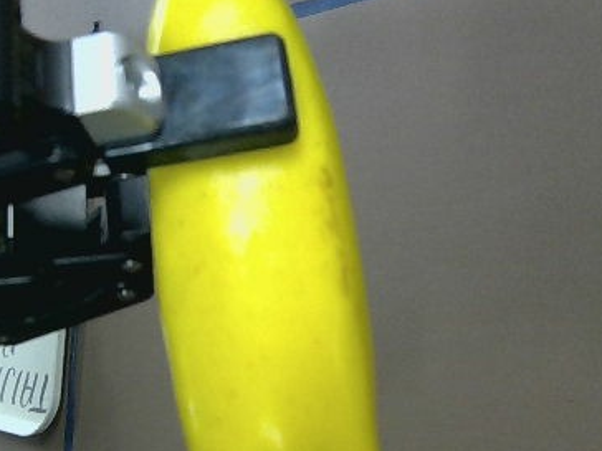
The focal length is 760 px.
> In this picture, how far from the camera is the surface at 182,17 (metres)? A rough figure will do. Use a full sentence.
The z-distance from the camera to the surface at 182,17 is 0.15 metres.
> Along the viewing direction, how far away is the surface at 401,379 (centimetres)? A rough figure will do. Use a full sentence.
In camera coordinates, the surface at 401,379 has a depth of 40 centimetres.
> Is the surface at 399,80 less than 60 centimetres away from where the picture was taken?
Yes.
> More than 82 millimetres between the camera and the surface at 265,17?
Yes.
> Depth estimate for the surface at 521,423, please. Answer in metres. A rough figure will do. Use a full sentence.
The depth of the surface at 521,423 is 0.36 metres.
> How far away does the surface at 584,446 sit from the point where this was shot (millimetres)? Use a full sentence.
The camera sees the surface at 584,446 at a depth of 345 millimetres.
